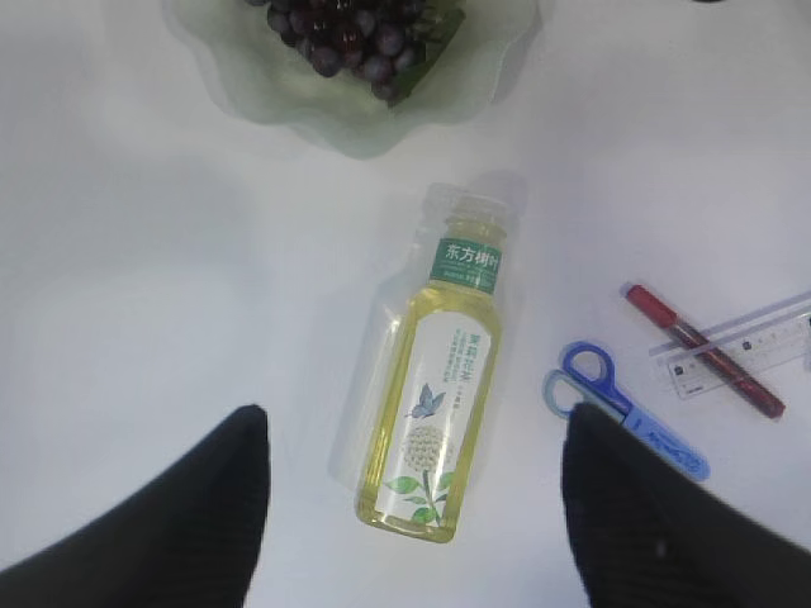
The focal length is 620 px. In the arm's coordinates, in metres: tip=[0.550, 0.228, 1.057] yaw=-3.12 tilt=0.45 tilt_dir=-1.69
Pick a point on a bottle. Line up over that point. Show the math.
Bottle: pixel (444, 361)
Where the gripper would land: (380, 363)
Error right in the image ≈ 0.035 m
Error up in the image ≈ 0.005 m
Image right, in the arm's axes = (cos(yaw), sin(yaw)) = (cos(-3.12), sin(-3.12)) = (-1.000, -0.022)
Image up, in the arm's axes = (-sin(yaw), cos(yaw)) = (0.022, -1.000)
Move = error right × image right + error up × image up = 0.035 × (-1.000, -0.022) + 0.005 × (0.022, -1.000) = (-0.035, -0.006) m
Target = tip + move = (0.550, 0.228) + (-0.035, -0.006) = (0.515, 0.222) m
Distance to move = √((-0.035)² + (-0.006)²) = 0.036 m
Already lined up (within 0.02 m)? 0.036 ≥ 0.02, so no
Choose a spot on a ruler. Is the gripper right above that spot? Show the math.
Ruler: pixel (767, 338)
Where the gripper would land: (380, 363)
Error right in the image ≈ 0.260 m
Error up in the image ≈ 0.020 m
Image right, in the arm's axes = (cos(yaw), sin(yaw)) = (cos(-3.12), sin(-3.12)) = (-1.000, -0.022)
Image up, in the arm's axes = (-sin(yaw), cos(yaw)) = (0.022, -1.000)
Move = error right × image right + error up × image up = 0.260 × (-1.000, -0.022) + 0.020 × (0.022, -1.000) = (-0.260, -0.026) m
Target = tip + move = (0.550, 0.228) + (-0.260, -0.026) = (0.290, 0.202) m
Distance to move = √((-0.260)² + (-0.026)²) = 0.261 m
Lined up (within 0.02 m)? 0.261 ≥ 0.02, so no
